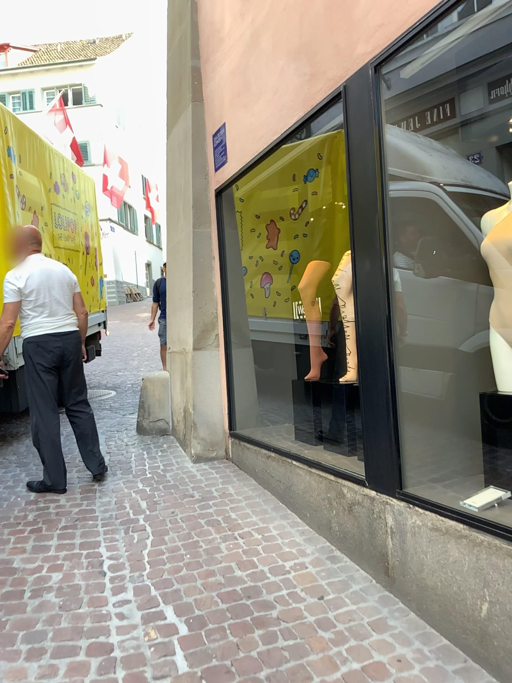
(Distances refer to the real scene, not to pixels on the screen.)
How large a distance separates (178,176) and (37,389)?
6.20ft

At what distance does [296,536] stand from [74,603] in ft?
3.67

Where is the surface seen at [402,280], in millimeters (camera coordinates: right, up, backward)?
(619, 252, -2416)

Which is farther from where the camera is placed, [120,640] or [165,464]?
[165,464]

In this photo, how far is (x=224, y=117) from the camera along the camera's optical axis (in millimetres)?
3947

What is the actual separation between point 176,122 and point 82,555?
10.3 feet

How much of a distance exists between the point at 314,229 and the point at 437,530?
2.37 metres

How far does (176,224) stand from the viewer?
14.5 ft

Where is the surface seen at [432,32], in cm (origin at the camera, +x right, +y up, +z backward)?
(65, 114, -211)

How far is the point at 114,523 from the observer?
3146 millimetres

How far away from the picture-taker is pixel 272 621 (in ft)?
7.33

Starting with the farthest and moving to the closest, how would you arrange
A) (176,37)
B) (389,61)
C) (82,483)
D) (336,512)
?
1. (176,37)
2. (82,483)
3. (336,512)
4. (389,61)

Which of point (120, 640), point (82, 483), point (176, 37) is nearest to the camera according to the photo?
point (120, 640)

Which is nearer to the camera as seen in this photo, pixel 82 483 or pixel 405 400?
pixel 405 400

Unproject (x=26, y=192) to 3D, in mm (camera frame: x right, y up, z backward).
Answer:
(-1950, 1247, -4809)

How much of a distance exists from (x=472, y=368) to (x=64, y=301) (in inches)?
97.1

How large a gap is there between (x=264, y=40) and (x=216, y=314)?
183 cm

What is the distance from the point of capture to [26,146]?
4891 millimetres

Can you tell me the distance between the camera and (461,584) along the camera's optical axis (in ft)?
6.64

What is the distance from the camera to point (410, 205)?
244 cm

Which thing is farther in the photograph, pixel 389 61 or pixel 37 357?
pixel 37 357

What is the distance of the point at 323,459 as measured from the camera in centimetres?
301

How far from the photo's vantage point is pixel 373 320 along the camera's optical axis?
2.38m
